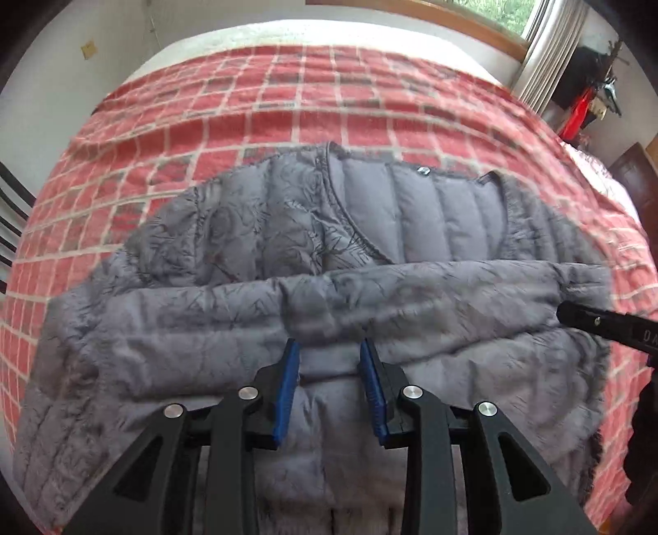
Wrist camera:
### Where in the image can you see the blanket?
(287, 107)

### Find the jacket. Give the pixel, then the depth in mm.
(312, 312), 126 mm

